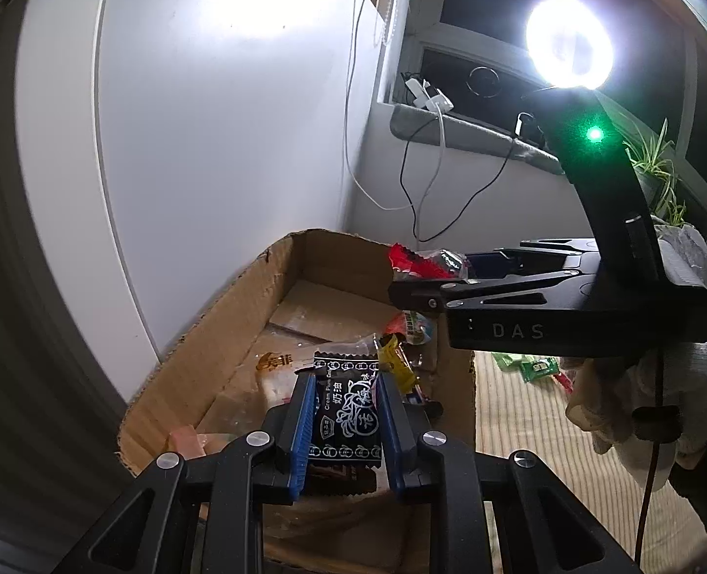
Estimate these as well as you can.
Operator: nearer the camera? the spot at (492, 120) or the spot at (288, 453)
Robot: spot at (288, 453)
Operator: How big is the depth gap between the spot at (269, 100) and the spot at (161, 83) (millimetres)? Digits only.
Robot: 105
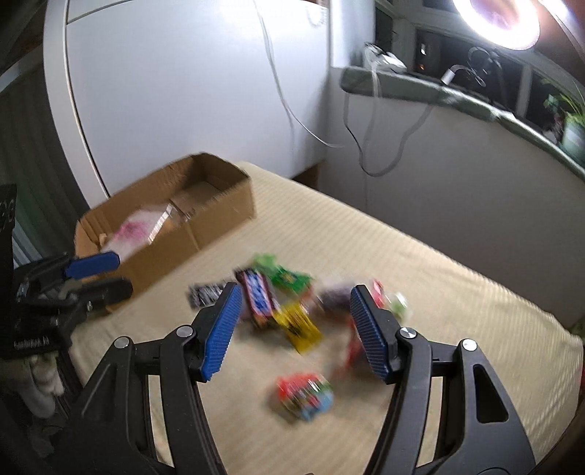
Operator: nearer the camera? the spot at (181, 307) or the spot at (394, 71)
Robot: spot at (181, 307)
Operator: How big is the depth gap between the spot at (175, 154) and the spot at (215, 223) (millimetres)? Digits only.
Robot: 87
